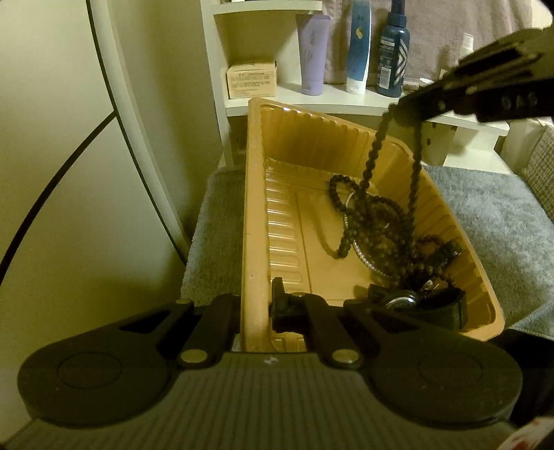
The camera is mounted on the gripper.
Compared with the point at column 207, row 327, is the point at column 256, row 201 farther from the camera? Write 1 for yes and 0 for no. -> 1
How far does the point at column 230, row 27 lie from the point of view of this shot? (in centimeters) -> The depth is 28.0 centimeters.
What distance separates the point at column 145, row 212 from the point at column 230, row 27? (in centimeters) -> Roughly 34.1 centimeters in a straight line.
